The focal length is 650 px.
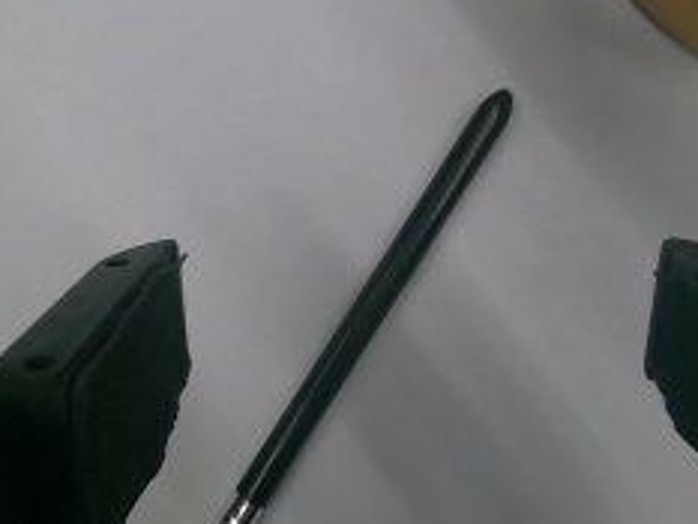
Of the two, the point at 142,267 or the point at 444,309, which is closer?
the point at 142,267

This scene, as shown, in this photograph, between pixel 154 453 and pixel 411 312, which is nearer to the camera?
pixel 154 453

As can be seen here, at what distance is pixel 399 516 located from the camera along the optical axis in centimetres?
14.2

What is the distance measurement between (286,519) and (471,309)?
61mm

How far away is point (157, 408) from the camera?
8.4 centimetres

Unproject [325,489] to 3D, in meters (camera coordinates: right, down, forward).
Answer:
(-0.005, 0.049, 0.143)

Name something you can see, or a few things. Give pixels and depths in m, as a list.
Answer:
- thin dark-handled brush [369,309]: 0.141 m

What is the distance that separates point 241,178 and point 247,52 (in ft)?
0.096

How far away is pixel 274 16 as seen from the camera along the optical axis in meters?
0.149

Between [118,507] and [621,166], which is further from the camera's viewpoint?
[621,166]

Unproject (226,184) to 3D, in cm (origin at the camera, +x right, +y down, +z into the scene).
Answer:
(-2.8, -1.8, 14.7)

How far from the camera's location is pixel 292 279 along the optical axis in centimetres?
14.5

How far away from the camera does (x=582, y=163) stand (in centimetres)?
14.5

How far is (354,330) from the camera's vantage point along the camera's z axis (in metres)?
0.141

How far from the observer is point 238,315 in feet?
0.477

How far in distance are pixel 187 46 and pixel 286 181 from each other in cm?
3.9

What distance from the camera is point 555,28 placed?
5.78 inches
